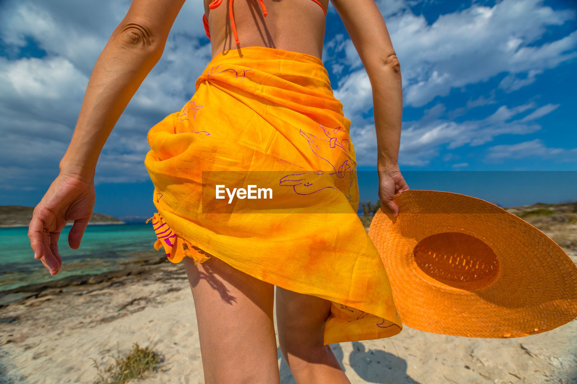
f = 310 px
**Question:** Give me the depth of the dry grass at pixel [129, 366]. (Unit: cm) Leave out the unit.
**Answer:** 155.4

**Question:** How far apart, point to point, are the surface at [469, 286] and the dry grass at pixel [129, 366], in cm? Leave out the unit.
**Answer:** 159.2

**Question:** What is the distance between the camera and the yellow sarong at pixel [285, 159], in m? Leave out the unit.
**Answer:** 0.632

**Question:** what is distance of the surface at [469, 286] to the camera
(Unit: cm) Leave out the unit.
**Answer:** 94.4

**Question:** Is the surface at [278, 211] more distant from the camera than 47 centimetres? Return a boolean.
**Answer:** true

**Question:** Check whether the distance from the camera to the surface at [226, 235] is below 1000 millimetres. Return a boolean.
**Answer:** true

